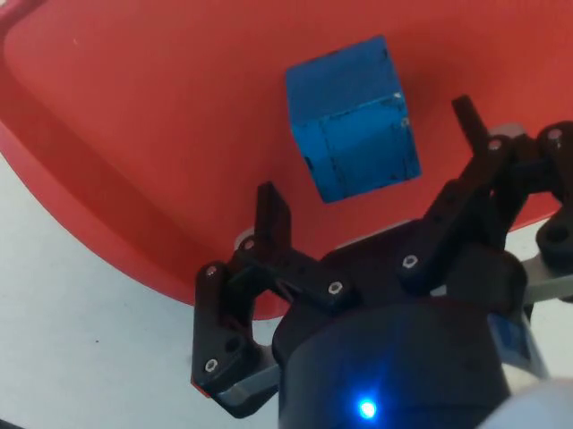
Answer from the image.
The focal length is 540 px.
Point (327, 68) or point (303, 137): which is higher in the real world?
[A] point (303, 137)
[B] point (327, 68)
[A] point (303, 137)
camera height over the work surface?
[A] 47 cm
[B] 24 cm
[B] 24 cm
